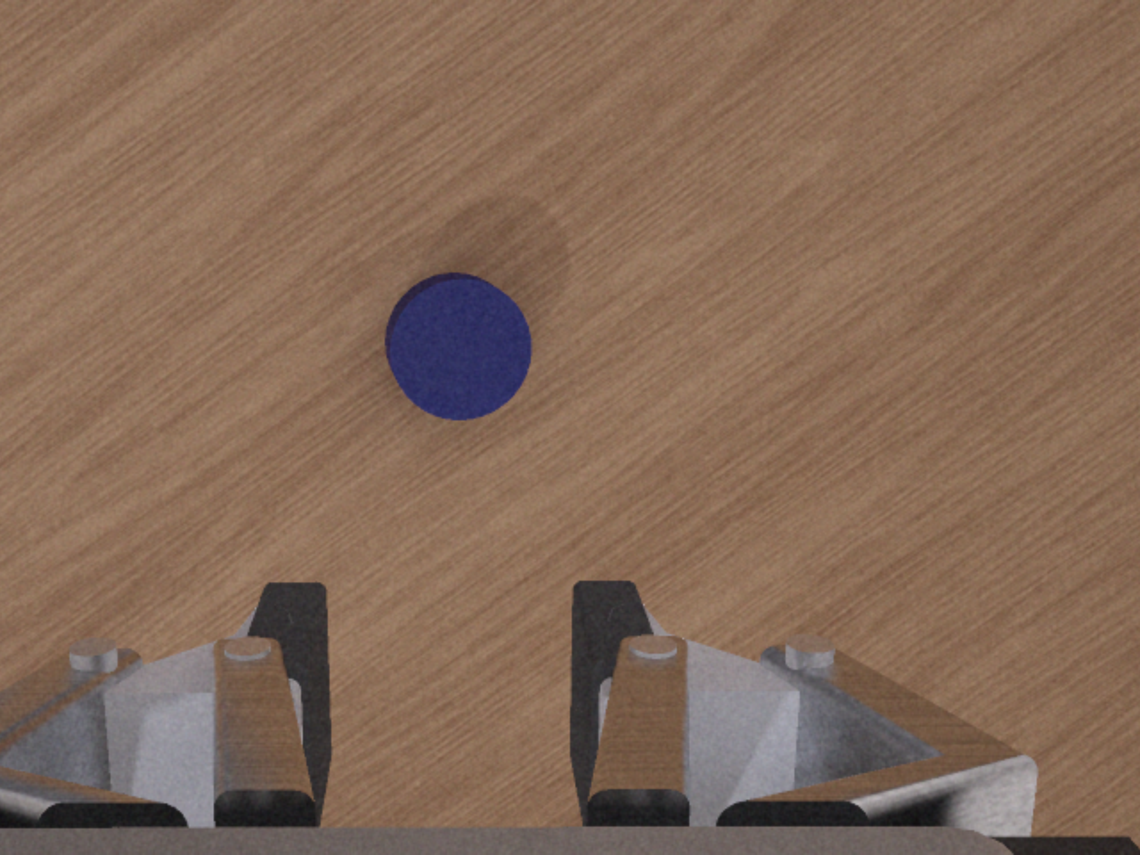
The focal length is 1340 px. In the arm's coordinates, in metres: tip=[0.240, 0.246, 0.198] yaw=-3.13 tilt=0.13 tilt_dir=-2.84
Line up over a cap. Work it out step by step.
Cap: pixel (458, 346)
Going straight down, the gripper lands at: (342, 352)
Error right in the image ≈ 0.030 m
Error up in the image ≈ 0.003 m
Image right, in the arm's axes = (cos(yaw), sin(yaw)) = (cos(-3.13), sin(-3.13)) = (-1.000, -0.012)
Image up, in the arm's axes = (-sin(yaw), cos(yaw)) = (0.012, -1.000)
Move = error right · image right + error up · image up = 0.030 · (-1.000, -0.012) + 0.003 · (0.012, -1.000) = (-0.030, -0.003) m
Goal = tip + move = (0.240, 0.246) + (-0.030, -0.003) = (0.210, 0.243) m
Distance to move = √((-0.030)² + (-0.003)²) = 0.030 m
Lined up before the move (within 0.02 m)? 0.030 ≥ 0.02, so no
